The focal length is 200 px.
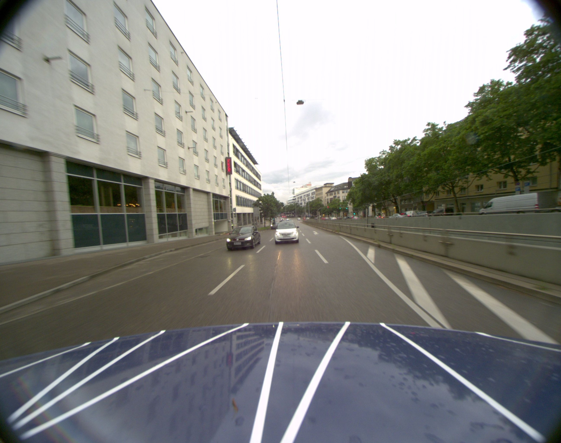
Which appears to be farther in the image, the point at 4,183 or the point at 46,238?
the point at 46,238

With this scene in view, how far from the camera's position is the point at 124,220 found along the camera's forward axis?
13.8 m

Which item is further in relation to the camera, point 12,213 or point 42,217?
point 42,217

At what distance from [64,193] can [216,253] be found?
787cm

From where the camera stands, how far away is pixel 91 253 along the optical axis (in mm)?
11106

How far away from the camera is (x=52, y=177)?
9.33 meters

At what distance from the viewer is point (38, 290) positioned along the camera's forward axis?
5.06 meters

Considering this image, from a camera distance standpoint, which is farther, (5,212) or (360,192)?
(360,192)

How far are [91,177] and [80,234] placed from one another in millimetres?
3395

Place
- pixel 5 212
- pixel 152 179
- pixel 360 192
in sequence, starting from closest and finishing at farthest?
1. pixel 5 212
2. pixel 152 179
3. pixel 360 192

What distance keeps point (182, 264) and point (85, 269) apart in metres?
3.18

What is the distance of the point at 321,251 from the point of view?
9847 mm

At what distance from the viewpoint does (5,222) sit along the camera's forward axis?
804cm

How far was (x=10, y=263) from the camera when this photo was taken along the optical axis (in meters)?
8.13

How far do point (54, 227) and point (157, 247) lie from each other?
4929 millimetres

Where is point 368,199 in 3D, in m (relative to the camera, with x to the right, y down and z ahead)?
(30.52, -8.30, 68.97)

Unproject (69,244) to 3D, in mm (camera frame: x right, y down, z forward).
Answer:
(-10653, 1056, 9880)

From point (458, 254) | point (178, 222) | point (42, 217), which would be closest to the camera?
point (458, 254)

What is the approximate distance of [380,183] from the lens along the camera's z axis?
50.7 metres

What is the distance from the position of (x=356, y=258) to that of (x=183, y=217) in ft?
63.2

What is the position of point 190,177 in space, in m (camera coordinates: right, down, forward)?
(-10.21, -5.13, 22.03)

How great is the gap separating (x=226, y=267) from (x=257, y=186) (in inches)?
2372

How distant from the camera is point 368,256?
8079 mm
